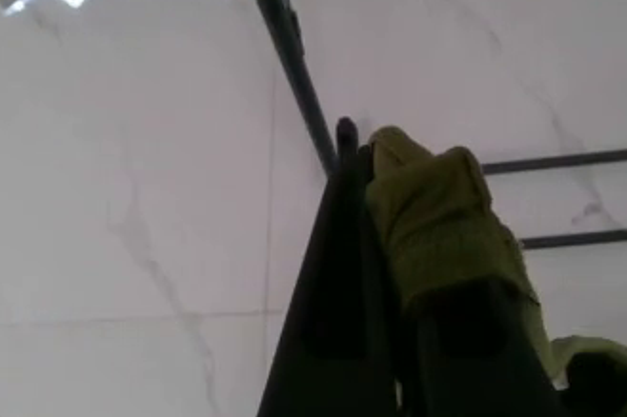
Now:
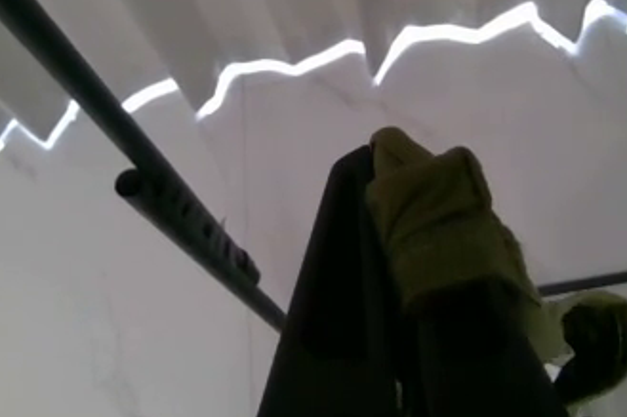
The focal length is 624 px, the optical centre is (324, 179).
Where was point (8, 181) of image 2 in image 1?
[33, 40]
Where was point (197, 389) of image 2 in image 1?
[212, 236]
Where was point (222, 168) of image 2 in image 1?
[252, 34]
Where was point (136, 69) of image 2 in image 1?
out of view
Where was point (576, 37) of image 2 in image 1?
out of view
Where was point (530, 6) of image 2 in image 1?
out of view
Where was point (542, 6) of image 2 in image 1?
out of view
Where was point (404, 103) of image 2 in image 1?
out of view
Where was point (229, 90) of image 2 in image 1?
out of view
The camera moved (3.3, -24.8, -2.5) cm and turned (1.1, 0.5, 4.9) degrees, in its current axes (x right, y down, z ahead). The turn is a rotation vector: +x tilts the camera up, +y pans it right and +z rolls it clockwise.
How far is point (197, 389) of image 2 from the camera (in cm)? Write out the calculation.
Same point in image 1: (212, 236)
Lens distortion: small
Corrected for the turn = (212, 236) rotated by (-1.1, -0.5, -4.9) degrees = (212, 258)
Disparity in y = 258 - 389 = -131 px
Pixels from centre = 258 - 179 = 79 px
Depth = (focal length * move down - pixels from centre * move ahead) / disparity = (624 * (-24.8) - 79 * (-2.5)) / (-131) = (-15475.2 - (-197.5)) / (-131) = -15277.7 / (-131) = 116.6 cm
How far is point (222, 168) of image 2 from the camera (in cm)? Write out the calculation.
Same point in image 1: (252, 34)
Lens distortion: small
Corrected for the turn = (252, 34) rotated by (-1.1, -0.5, -4.9) degrees = (235, 53)
Disparity in y = 53 - 168 = -115 px
Pixels from centre = 53 - 179 = -126 px
Depth = (focal length * move down - pixels from centre * move ahead) / disparity = (624 * (-24.8) - (-126) * (-2.5)) / (-115) = (-15475.2 - 315) / (-115) = -15790.2 / (-115) = 137.3 cm
